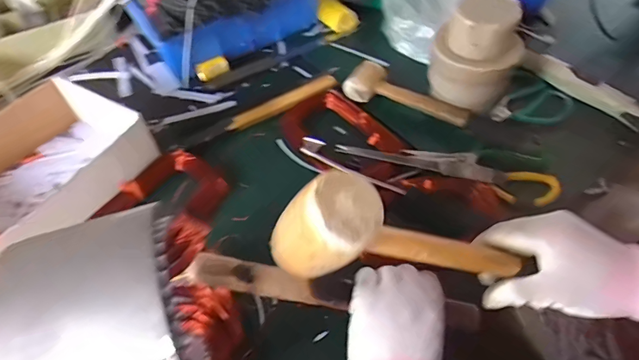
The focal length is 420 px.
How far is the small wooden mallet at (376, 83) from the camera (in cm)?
60.9
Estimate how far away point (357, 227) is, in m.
0.30
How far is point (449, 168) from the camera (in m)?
0.54
